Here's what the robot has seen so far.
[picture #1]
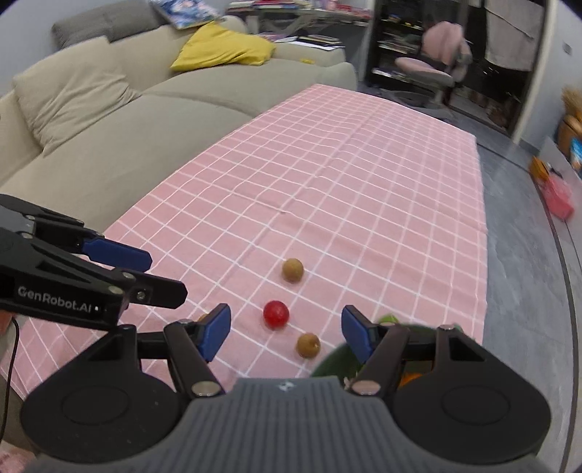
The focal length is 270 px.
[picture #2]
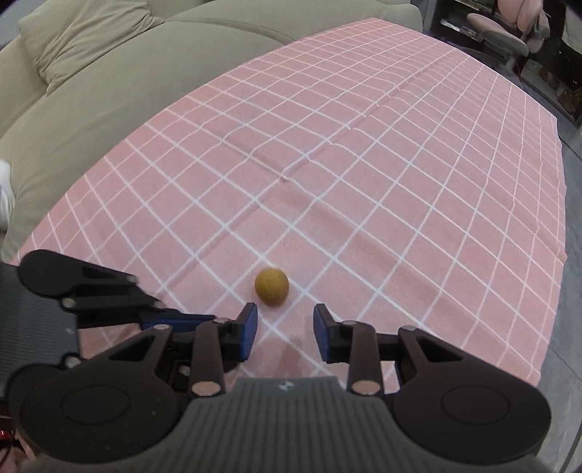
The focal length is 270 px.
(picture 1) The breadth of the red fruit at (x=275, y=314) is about 1.2 inches.
